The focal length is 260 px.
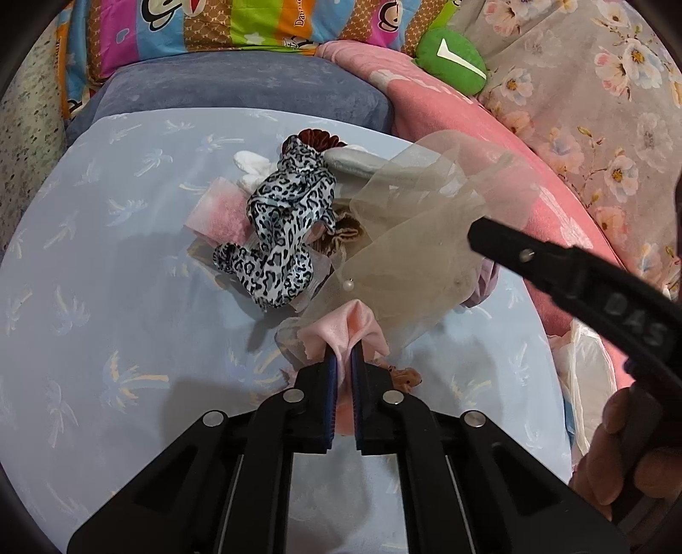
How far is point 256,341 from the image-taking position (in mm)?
160

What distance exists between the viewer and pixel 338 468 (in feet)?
0.44

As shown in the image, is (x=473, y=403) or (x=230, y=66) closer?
(x=473, y=403)

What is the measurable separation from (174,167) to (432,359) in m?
0.31

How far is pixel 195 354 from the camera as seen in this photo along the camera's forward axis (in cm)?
14.2

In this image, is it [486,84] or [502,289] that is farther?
[486,84]

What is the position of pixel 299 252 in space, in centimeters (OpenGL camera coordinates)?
(-2.5, 1.4, -13.7)

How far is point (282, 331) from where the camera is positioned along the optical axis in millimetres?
169

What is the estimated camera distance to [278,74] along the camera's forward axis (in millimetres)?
464

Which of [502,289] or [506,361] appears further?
[502,289]

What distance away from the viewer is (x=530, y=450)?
6.89 inches

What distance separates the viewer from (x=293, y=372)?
15.9 cm

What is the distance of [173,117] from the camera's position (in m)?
0.26

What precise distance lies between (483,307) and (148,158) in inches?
15.84

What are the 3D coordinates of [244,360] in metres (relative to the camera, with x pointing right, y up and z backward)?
(-0.065, -0.052, -0.152)

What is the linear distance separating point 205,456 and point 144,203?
0.745 feet

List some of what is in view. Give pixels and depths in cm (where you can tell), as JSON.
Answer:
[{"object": "light blue table", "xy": [107, 298]}, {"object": "pink cloth", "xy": [341, 328], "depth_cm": 11.4}, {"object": "leopard-print strip", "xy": [281, 230], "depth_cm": 12.1}]

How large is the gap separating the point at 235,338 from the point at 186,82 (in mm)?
486
